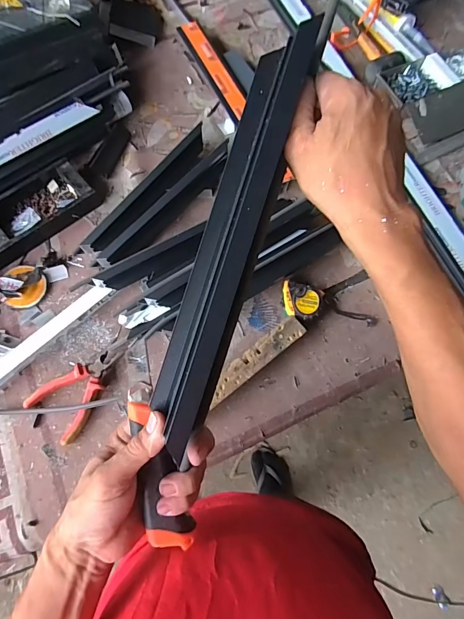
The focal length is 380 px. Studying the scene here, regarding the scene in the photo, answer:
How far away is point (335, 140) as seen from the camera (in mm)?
260

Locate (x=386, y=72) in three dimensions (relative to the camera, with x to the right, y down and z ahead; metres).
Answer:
(0.321, -0.492, 0.787)

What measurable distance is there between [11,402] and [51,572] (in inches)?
15.32

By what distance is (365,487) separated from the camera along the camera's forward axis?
3.981 ft

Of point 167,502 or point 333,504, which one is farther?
point 333,504

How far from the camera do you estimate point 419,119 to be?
30.31 inches

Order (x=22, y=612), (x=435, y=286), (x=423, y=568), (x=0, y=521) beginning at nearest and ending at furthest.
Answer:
(x=435, y=286), (x=22, y=612), (x=0, y=521), (x=423, y=568)

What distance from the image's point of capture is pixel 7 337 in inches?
25.17

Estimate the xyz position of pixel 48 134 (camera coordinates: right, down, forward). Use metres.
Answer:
(-0.329, -0.315, 0.679)

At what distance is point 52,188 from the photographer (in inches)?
28.48

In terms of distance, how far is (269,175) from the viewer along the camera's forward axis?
26.9 cm

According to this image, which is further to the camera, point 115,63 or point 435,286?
point 115,63

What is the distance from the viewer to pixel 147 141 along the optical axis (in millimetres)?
783

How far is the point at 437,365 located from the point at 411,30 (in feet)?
2.950

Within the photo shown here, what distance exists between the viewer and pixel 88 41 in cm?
71.7

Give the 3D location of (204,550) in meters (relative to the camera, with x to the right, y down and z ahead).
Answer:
(-0.023, 0.205, 0.322)

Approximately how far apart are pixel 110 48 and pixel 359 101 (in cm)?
69.8

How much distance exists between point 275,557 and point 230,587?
1.88 inches

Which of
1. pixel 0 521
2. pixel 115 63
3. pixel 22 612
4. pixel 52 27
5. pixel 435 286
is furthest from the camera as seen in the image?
pixel 115 63

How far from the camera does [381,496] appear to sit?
47.45 inches

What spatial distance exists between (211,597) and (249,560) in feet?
0.140

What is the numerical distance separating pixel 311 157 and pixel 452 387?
0.187 meters

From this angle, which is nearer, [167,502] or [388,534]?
[167,502]
